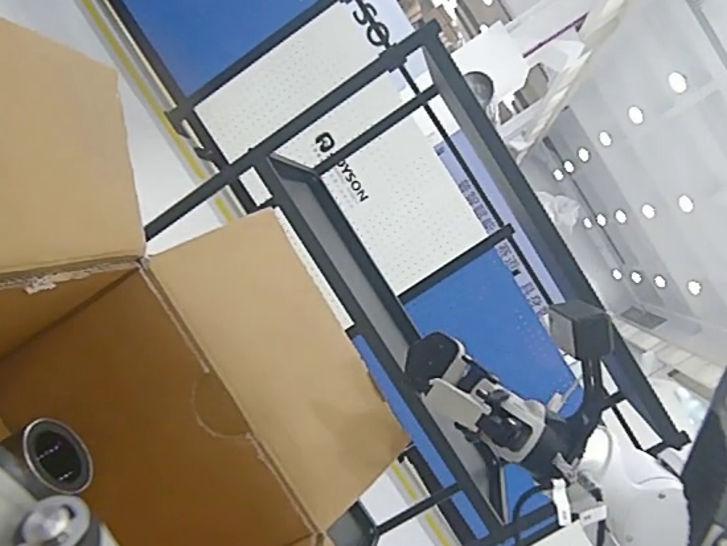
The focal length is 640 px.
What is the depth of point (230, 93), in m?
3.10
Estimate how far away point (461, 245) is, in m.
3.02
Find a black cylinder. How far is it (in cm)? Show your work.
Location: (57, 452)
Endpoints: (25, 427), (86, 488)
Apparent size = √((86 − 25)² + (488 − 427)²) = 86 px
Real size ≈ 5.4 cm
Depth = focal length × real size / apparent size = 640 × 5.4 / 86 = 40.2 cm
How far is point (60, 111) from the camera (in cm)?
33.3
